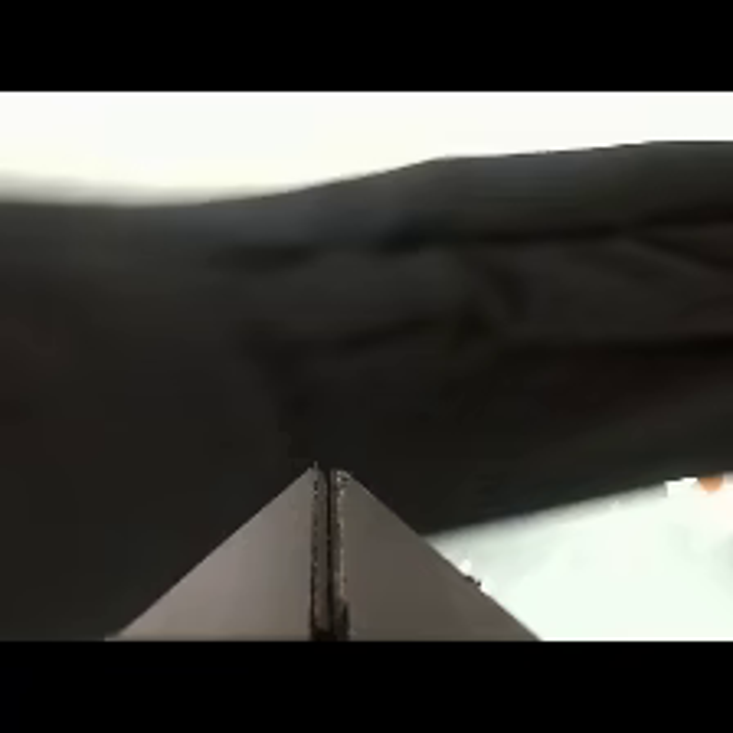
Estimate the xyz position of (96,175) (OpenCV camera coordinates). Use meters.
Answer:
(-0.098, -0.081, 0.313)

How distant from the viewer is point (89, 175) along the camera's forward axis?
0.31 meters

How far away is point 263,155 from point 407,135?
9.4cm

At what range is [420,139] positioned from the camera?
0.42m

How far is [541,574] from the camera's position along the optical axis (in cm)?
46.8

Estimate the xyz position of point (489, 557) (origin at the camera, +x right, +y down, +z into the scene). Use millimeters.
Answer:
(82, 100, 438)

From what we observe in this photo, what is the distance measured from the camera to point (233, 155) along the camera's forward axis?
351 millimetres

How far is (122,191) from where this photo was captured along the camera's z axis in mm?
319

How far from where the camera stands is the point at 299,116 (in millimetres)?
373

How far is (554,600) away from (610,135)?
30.7cm

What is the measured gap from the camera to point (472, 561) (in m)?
0.43

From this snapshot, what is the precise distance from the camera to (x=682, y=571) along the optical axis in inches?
22.23

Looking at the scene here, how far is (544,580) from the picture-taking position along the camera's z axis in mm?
469

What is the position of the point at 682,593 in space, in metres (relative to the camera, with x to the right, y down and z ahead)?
(0.243, 0.154, 0.561)

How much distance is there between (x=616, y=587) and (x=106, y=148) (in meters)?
0.41

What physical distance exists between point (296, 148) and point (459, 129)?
117 millimetres

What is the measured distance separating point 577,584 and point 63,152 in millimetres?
382

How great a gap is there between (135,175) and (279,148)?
0.07m
